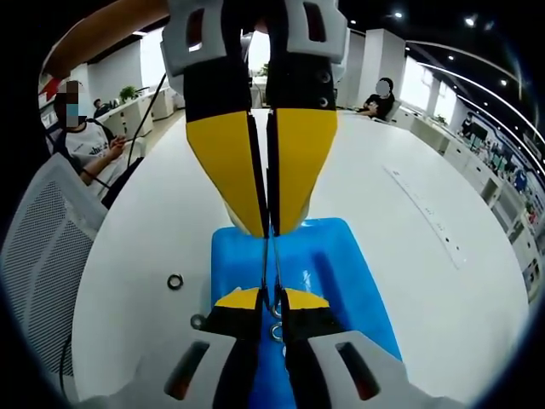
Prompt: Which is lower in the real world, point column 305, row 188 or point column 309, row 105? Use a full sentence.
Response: Of point column 305, row 188 and point column 309, row 105, point column 305, row 188 is lower.

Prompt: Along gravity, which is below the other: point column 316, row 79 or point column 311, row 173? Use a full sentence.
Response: The one that's lower is point column 311, row 173.

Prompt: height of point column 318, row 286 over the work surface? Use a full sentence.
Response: Point column 318, row 286 is 0.0 cm above the work surface.

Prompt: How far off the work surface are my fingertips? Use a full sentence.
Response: The fingertips are 3.9 cm off the work surface.

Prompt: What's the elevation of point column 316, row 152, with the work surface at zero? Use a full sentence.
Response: Point column 316, row 152 is 14.5 cm above the work surface.

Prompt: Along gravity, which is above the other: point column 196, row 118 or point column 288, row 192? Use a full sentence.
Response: The one that's higher is point column 196, row 118.

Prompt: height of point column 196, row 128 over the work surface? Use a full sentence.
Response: Measured up from the work surface, point column 196, row 128 is at 15.2 cm.

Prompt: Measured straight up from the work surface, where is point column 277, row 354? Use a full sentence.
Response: Measured up from the work surface, point column 277, row 354 is at 0.0 cm.

